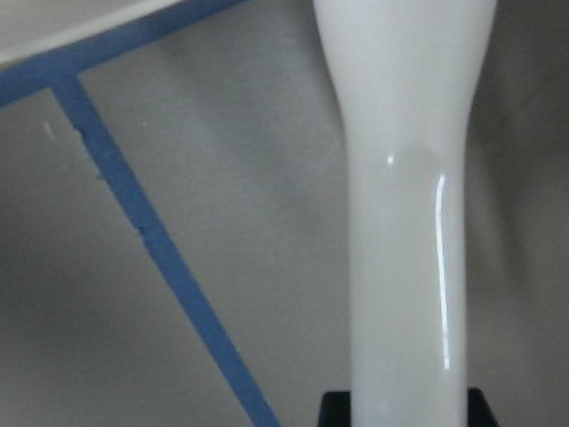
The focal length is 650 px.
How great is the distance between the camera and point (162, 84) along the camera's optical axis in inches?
7.84

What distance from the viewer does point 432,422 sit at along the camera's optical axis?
0.13m

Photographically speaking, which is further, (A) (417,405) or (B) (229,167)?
(B) (229,167)

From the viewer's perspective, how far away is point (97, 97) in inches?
8.03

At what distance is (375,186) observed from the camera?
5.05 inches

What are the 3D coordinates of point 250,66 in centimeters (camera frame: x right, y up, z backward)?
(-1.0, 4.3, -19.3)

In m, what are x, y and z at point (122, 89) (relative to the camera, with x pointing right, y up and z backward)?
(-0.048, 0.038, -0.201)

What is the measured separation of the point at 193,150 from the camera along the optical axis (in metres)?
0.21

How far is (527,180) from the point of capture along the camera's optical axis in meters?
0.20

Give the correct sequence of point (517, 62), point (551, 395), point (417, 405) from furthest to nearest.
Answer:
point (551, 395), point (517, 62), point (417, 405)

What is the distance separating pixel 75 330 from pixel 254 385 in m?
0.07

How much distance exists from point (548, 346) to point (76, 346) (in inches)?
6.69

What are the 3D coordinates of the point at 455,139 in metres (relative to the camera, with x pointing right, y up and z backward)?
(0.034, 0.015, -0.128)

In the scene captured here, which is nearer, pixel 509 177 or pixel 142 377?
pixel 509 177

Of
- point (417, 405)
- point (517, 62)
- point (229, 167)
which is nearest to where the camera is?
point (417, 405)

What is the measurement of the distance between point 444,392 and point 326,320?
10.3cm

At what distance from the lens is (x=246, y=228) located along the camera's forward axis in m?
0.22

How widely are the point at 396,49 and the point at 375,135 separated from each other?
1.7 cm

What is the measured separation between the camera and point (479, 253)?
0.689 feet

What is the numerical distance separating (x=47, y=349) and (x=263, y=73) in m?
0.13

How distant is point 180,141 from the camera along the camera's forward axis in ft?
0.68

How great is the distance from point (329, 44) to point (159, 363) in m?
0.16

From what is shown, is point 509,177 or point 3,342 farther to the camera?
point 3,342
